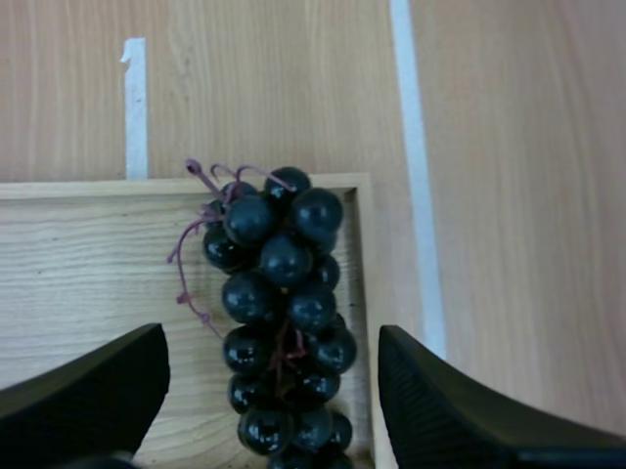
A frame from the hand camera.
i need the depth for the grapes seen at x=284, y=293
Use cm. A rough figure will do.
16 cm
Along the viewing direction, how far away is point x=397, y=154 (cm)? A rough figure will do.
23 cm
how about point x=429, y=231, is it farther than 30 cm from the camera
no
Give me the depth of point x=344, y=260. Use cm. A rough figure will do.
21 cm
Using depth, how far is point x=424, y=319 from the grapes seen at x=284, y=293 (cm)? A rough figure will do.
10 cm
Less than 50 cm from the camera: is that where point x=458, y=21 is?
yes
